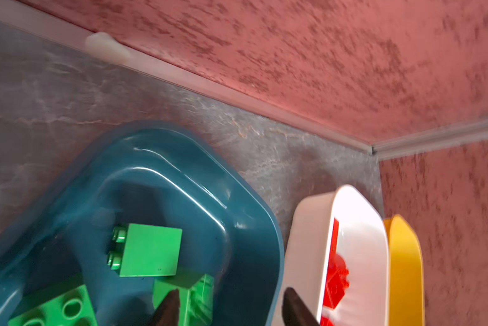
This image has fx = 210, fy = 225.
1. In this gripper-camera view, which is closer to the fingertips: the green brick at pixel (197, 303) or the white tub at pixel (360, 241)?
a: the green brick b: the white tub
a
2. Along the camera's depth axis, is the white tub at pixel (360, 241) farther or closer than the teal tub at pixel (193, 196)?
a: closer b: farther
b
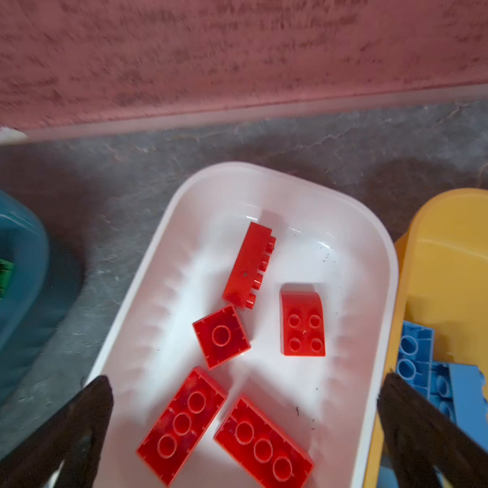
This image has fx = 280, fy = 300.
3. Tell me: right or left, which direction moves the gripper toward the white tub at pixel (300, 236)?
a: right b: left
a
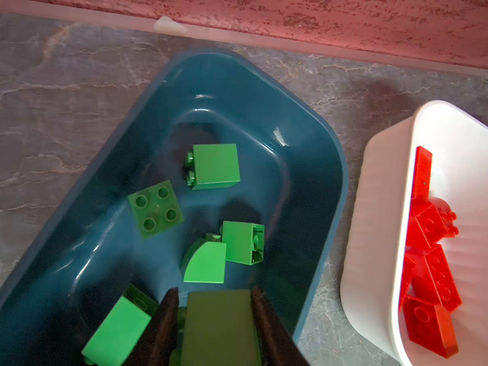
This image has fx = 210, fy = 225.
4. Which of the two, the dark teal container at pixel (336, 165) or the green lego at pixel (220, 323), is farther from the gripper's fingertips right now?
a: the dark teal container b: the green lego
a
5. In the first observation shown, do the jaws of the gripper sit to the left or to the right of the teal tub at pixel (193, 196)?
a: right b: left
a
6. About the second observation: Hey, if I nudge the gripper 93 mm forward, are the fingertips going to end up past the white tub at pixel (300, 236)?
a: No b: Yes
a
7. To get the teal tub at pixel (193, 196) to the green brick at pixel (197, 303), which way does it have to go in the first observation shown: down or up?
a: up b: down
b
